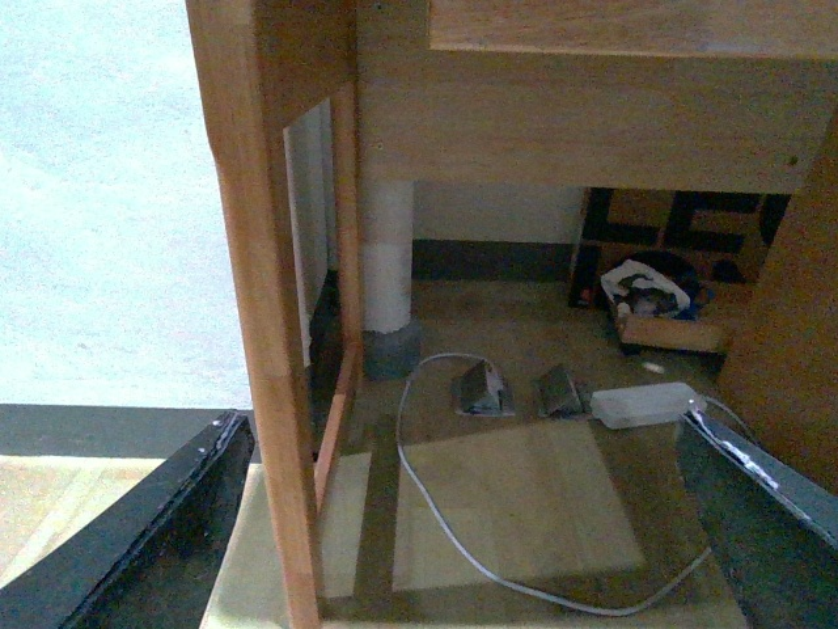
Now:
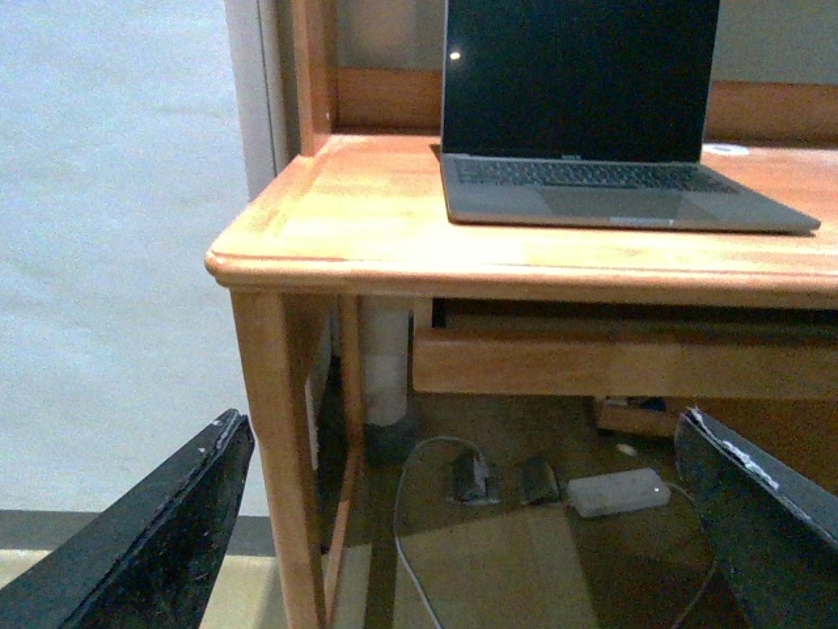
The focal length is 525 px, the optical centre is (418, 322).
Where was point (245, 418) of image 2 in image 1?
on the gripper
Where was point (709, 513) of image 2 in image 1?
on the gripper
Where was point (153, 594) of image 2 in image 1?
on the gripper
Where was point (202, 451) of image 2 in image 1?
on the gripper
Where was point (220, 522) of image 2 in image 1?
on the gripper
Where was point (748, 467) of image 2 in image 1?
on the gripper
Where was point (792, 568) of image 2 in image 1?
on the gripper
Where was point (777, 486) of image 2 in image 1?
on the gripper
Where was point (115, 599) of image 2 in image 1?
on the gripper
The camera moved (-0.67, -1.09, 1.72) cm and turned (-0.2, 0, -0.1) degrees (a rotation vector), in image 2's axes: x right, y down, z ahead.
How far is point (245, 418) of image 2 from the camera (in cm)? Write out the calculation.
In image 1: it moves with the camera, so can't triangulate
Depth ≈ 10.1 cm
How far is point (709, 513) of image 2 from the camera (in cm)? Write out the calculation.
In image 1: it moves with the camera, so can't triangulate
Depth ≈ 9.0 cm
